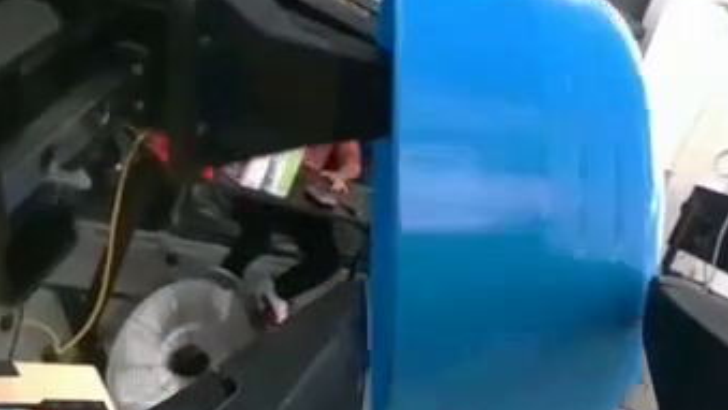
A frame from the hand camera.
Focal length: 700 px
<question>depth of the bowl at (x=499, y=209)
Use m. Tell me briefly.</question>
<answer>The bowl at (x=499, y=209) sits about 0.098 metres away.</answer>
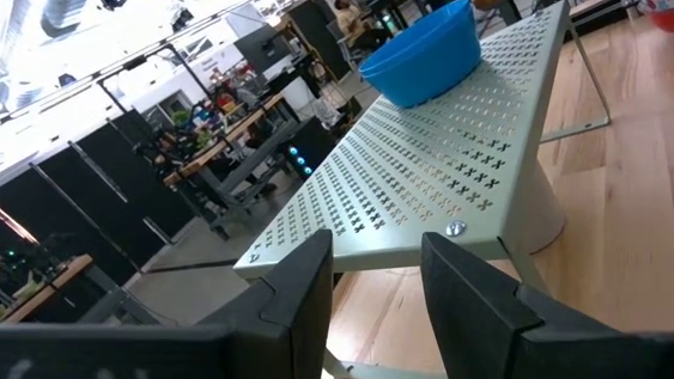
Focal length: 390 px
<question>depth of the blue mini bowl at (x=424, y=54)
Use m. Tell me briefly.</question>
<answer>The blue mini bowl at (x=424, y=54) sits about 0.323 metres away.</answer>
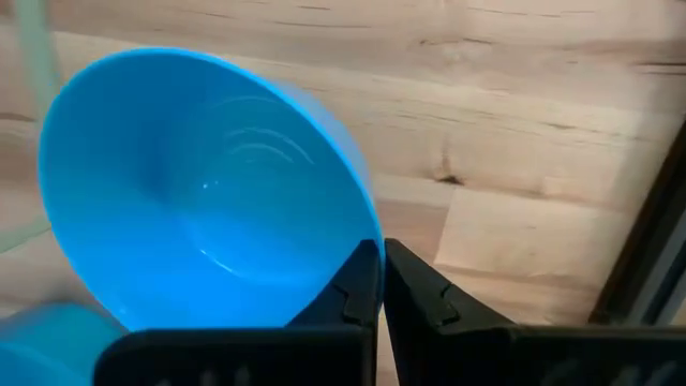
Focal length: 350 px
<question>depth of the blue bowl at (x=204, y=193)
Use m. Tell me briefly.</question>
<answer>The blue bowl at (x=204, y=193) sits about 0.144 metres away.</answer>
